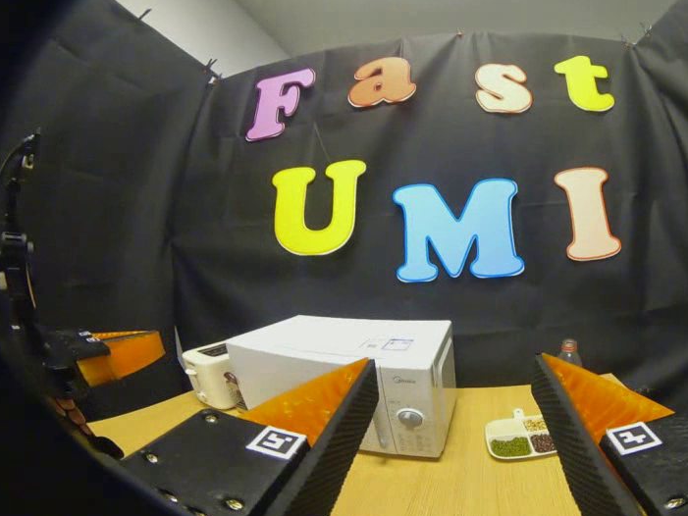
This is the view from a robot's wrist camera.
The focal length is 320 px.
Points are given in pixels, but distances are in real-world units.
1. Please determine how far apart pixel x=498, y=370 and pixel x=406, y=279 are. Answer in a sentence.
A straight line from pixel x=498, y=370 to pixel x=406, y=279 would be 38.0 cm long.
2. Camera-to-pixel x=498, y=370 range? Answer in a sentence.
The z-distance from the camera to pixel x=498, y=370 is 72.6 cm.
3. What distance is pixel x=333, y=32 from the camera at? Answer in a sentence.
The range from the camera to pixel x=333, y=32 is 207.6 cm.
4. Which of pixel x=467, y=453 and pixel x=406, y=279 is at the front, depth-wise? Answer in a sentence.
Comparing how far pixel x=467, y=453 and pixel x=406, y=279 are from the camera, the nearer is pixel x=467, y=453.
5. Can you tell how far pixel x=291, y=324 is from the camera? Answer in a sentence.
Pixel x=291, y=324 lies at roughly 75.9 cm from the camera.
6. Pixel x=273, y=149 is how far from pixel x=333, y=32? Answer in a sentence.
Pixel x=333, y=32 and pixel x=273, y=149 are 201.9 cm apart.
